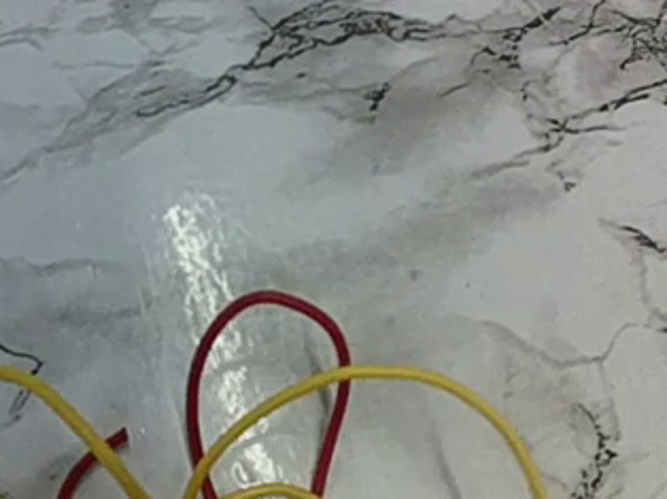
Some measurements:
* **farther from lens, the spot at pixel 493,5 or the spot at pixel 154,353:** The spot at pixel 493,5
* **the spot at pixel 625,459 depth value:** 12 cm
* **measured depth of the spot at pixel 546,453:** 12 cm
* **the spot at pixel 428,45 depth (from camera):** 15 cm
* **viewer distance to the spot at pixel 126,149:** 13 cm
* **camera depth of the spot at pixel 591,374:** 13 cm
